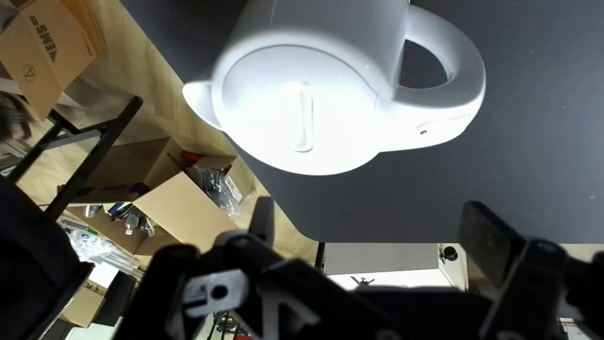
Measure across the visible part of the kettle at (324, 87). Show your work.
Actual span ≈ 19.5 cm
Edges: (183, 87), (485, 87)
Apparent span = 485 - 183 = 302 px
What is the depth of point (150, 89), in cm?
160.1
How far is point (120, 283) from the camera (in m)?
3.757
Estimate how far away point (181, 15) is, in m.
0.389
